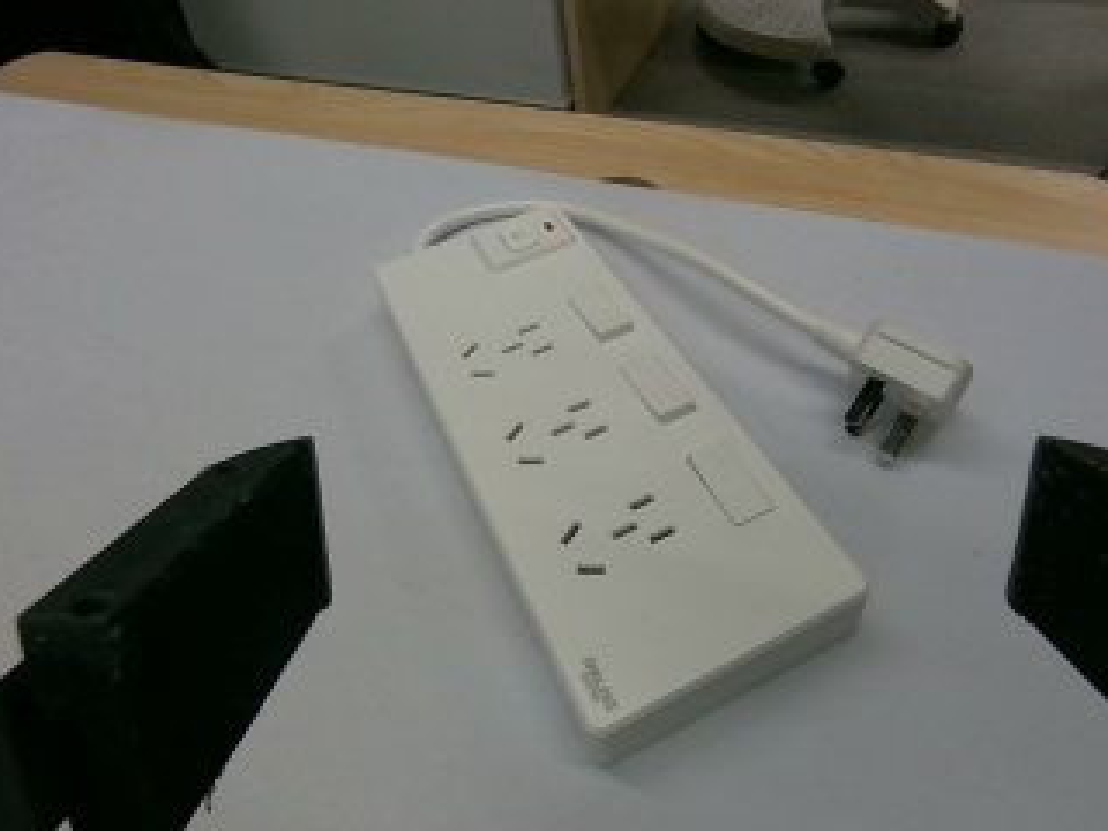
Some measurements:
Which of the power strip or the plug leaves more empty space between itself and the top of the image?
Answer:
the power strip
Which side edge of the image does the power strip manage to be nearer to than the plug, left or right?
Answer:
left
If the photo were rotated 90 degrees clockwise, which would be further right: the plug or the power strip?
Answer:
the plug
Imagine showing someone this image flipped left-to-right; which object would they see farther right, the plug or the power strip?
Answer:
the power strip
